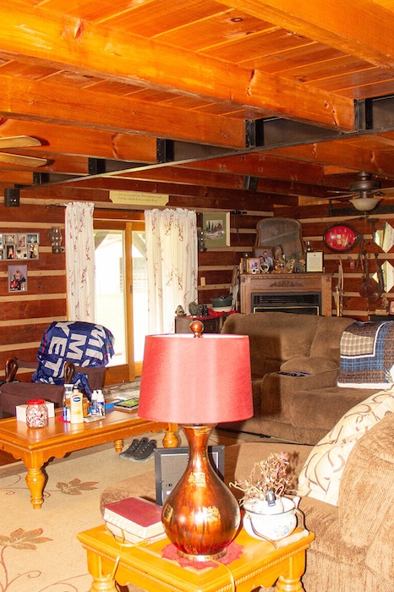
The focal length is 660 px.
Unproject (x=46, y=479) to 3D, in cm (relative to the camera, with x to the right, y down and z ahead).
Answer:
(-107, 131, 477)

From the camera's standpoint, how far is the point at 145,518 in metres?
2.49

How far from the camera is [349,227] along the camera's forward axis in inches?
350

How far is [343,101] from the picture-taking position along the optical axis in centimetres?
393

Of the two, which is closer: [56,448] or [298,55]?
[298,55]

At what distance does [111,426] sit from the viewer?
458 cm

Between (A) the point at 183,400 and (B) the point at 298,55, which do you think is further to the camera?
(B) the point at 298,55

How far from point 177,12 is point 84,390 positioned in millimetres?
3854

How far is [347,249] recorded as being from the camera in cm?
894

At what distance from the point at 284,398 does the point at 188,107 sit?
238 centimetres

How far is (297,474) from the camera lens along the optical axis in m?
3.30

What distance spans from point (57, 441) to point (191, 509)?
228 centimetres

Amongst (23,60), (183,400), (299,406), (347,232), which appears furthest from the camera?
(347,232)

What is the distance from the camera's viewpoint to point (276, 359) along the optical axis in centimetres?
597

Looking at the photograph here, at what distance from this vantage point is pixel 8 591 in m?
3.18

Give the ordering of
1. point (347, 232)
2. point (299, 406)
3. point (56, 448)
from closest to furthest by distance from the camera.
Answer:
point (56, 448)
point (299, 406)
point (347, 232)

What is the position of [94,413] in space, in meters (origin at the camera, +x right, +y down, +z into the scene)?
(-0.74, 0.85, 4.82)

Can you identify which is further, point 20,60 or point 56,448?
point 56,448

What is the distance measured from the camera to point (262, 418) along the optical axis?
5.40m

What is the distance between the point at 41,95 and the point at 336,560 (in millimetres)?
2718

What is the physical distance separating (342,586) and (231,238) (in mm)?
7064

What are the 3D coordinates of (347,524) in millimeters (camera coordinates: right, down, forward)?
(558, 846, 2443)

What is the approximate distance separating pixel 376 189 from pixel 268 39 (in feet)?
13.5
